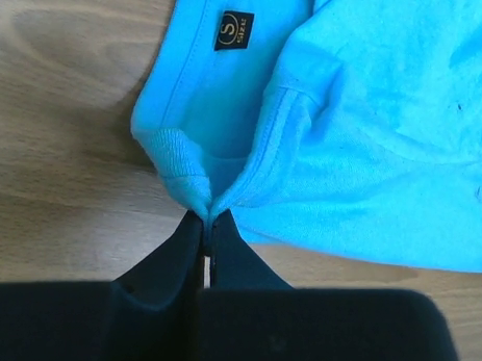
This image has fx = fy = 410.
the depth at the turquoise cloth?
about 21.8cm
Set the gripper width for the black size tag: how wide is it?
about 1.4cm
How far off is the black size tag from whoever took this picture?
about 18.4cm
